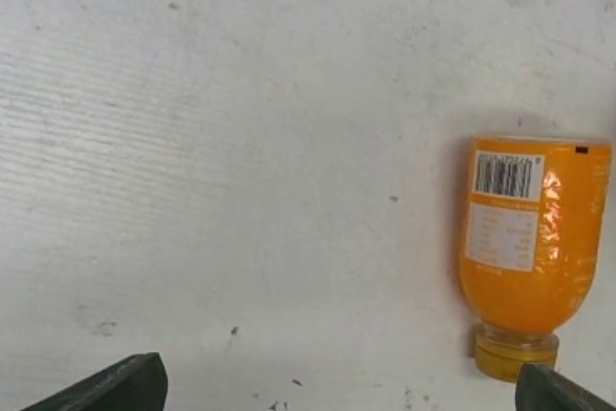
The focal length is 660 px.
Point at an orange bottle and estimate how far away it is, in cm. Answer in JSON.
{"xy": [536, 192], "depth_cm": 28.0}
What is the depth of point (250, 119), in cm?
27.8
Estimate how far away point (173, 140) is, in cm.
26.4
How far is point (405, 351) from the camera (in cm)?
32.6
